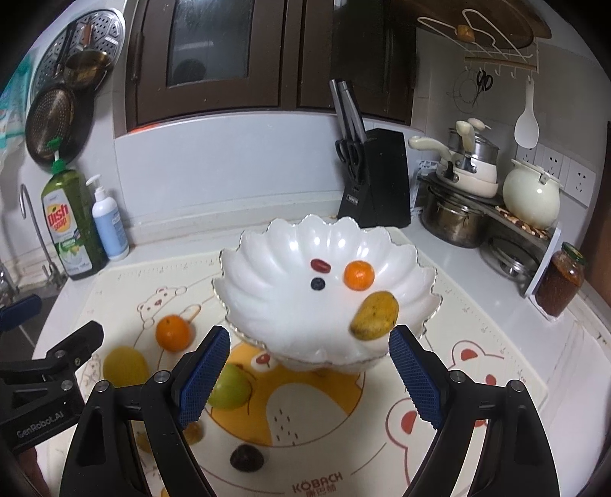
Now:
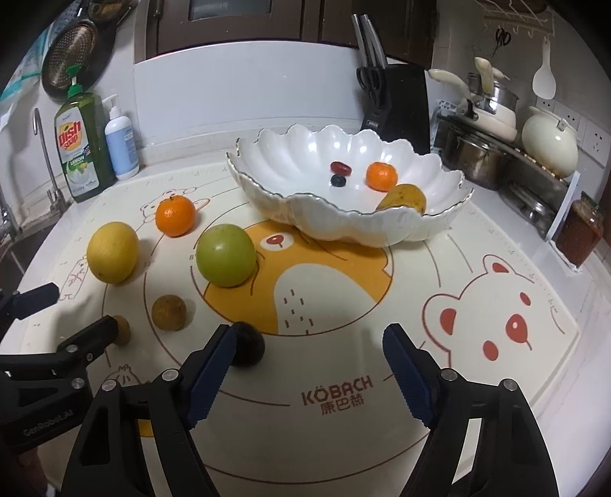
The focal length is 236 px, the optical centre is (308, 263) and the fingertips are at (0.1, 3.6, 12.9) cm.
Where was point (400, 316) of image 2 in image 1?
[366, 424]
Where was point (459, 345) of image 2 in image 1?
[416, 442]
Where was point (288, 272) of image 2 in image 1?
[276, 393]
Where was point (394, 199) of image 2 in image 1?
[367, 316]
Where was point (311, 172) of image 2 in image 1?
[292, 272]
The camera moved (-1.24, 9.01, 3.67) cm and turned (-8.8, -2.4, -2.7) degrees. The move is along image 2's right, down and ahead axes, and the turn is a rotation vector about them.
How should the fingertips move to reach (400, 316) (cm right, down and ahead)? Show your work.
Same point in image 1: (366, 424)
Lens distortion: too large to triangulate
Depth ~ 17.1 cm
Right of the camera ~ 7.1 cm
Down from the camera ~ 4.1 cm
From the fingertips = (right, down, depth) - fingertips = (7.1, 4.1, 17.1) - (0.1, 3.6, 12.9) = (7.0, 0.5, 4.2) cm
Between the fingers? no
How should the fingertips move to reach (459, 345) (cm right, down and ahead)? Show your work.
Same point in image 1: (416, 442)
Lens distortion: too large to triangulate
Depth ~ 15.0 cm
Right of the camera ~ 11.9 cm
Down from the camera ~ 6.5 cm
From the fingertips = (right, down, depth) - fingertips = (11.9, 6.5, 15.0) - (0.1, 3.6, 12.9) = (11.8, 2.9, 2.1) cm
Between the fingers? no
